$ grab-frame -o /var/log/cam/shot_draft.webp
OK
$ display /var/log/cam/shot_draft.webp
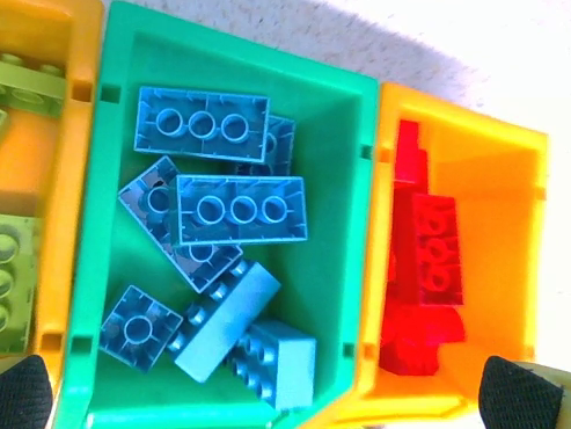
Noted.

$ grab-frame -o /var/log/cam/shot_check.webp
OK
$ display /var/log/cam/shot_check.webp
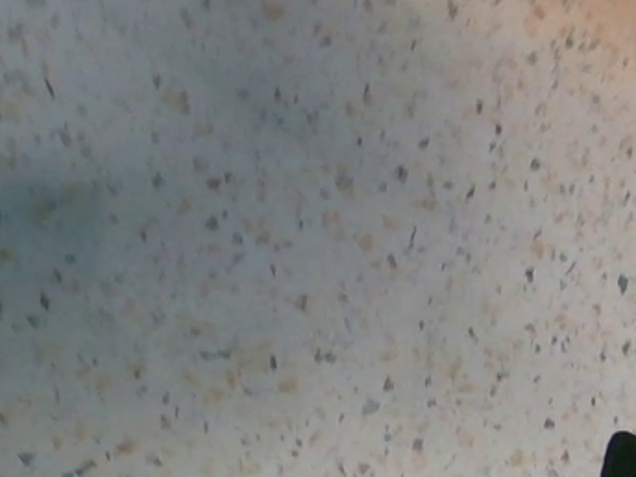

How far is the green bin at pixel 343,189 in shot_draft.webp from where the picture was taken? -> 0.209 m
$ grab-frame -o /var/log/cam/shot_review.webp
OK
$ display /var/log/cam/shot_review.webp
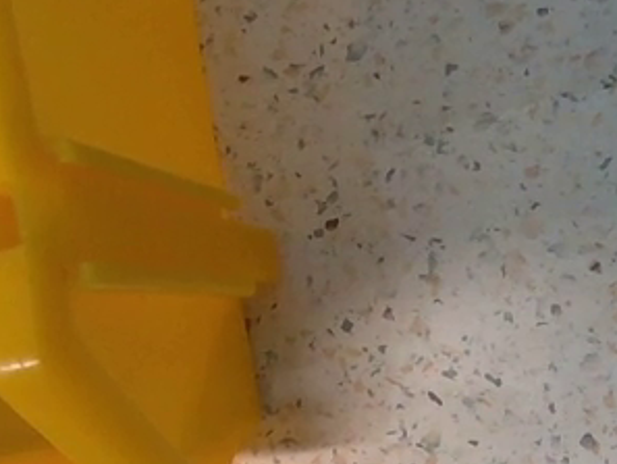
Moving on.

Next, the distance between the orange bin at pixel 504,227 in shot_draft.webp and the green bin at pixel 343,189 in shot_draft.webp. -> 0.121 m
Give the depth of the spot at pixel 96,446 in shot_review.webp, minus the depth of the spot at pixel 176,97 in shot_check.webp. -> -0.043 m
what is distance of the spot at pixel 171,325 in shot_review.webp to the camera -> 0.135 m
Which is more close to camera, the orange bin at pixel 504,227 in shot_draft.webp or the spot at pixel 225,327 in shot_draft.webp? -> the spot at pixel 225,327 in shot_draft.webp
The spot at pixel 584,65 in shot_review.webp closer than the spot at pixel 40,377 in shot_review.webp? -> no
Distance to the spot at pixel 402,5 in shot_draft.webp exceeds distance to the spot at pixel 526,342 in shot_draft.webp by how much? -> 0.063 m
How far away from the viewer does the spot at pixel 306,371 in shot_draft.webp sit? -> 0.204 m
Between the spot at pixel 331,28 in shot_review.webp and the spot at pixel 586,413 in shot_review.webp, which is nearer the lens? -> the spot at pixel 586,413 in shot_review.webp
